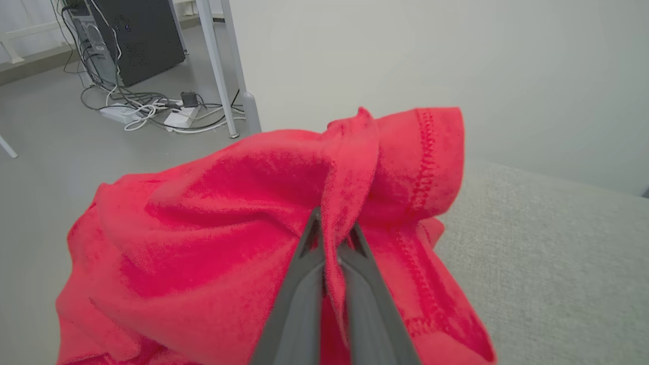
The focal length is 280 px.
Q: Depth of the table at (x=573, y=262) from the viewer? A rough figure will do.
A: 18 centimeters
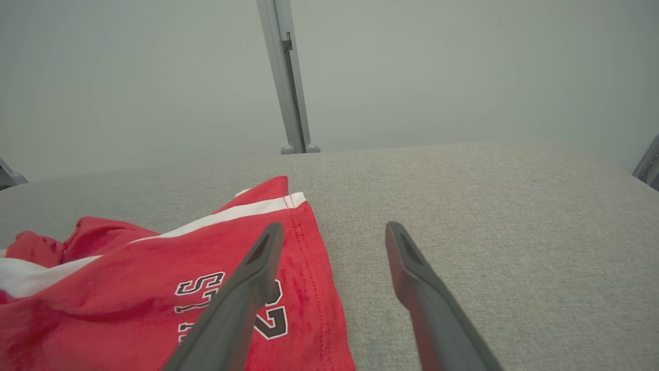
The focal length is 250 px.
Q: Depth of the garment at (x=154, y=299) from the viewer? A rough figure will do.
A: 15 centimeters
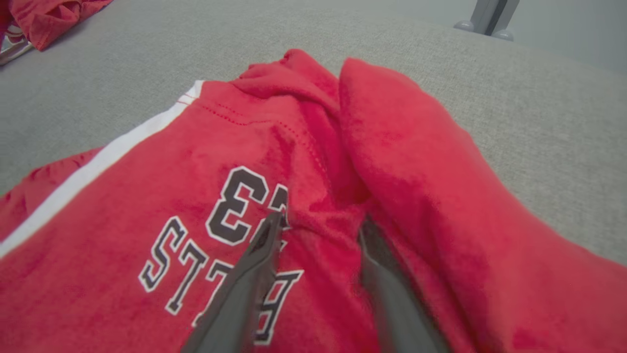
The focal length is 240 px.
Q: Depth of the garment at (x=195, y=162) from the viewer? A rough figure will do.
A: 10 centimeters
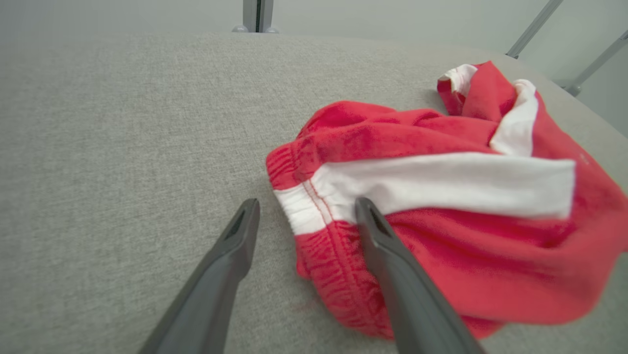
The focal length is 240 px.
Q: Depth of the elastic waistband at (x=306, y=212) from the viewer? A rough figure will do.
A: 10 centimeters
